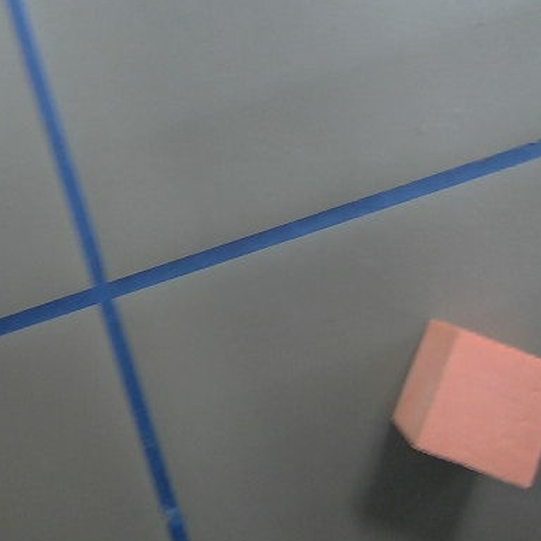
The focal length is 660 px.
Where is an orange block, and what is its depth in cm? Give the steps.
Position in the image: (480, 401)
Edges: (457, 462), (502, 344)
Apparent size = √((502 − 457)² + (462 − 344)²) = 126 px
Real size ≈ 6.2 cm
Distance from the camera = focal length × real size ÷ apparent size = 660 × 6.2 ÷ 126 = 32.5 cm
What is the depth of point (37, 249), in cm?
39.1
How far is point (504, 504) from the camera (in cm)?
38.1
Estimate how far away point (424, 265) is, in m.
0.387
